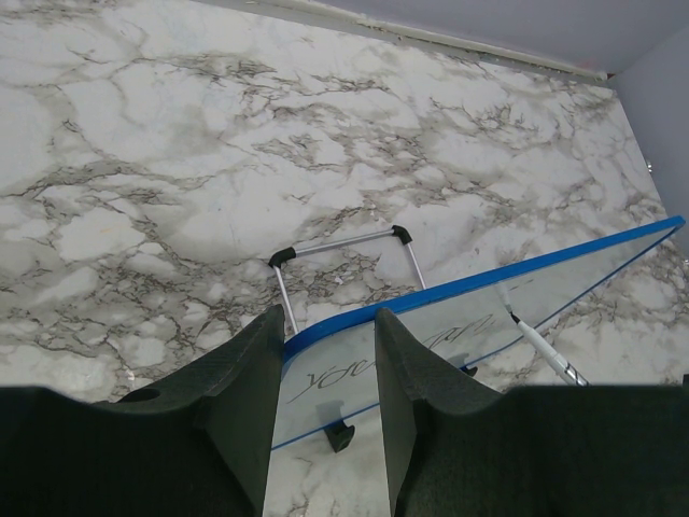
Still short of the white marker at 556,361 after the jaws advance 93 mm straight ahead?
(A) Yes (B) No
(B) No
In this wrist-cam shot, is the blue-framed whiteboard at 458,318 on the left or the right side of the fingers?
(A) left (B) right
(B) right
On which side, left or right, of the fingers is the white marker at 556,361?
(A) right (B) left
(A) right
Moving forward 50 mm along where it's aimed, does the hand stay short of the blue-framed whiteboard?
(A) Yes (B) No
(B) No
